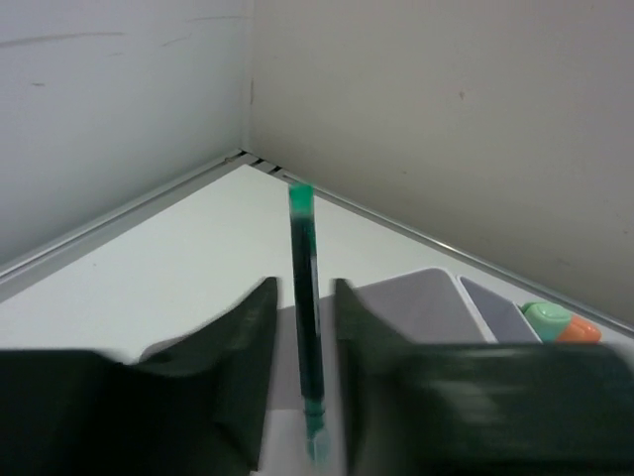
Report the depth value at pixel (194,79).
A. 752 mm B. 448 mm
B
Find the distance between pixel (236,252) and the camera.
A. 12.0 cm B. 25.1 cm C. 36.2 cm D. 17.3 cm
C
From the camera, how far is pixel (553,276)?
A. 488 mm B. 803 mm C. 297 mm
A
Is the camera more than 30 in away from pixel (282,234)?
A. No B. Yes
A
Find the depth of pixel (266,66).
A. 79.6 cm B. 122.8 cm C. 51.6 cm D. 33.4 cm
C
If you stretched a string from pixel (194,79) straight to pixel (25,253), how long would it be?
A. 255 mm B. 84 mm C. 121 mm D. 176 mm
A
